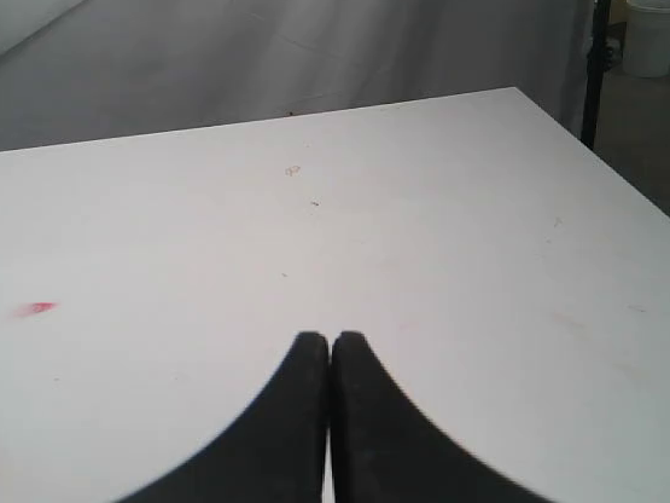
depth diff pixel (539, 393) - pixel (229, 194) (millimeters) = -201
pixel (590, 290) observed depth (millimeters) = 402
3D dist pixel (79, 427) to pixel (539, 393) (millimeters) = 257
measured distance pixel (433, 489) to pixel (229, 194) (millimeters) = 491
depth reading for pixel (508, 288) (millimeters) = 409
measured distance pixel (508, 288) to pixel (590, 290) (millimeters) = 52
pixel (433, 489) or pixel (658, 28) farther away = pixel (658, 28)
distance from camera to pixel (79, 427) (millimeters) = 334
